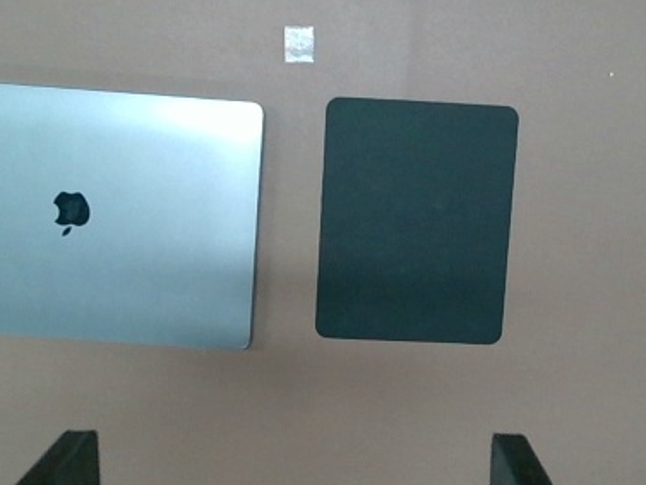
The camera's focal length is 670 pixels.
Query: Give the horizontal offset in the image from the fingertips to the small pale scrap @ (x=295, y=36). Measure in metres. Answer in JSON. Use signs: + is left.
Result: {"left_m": 0.026}
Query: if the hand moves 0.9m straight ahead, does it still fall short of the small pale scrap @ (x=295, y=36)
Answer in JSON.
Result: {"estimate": false}
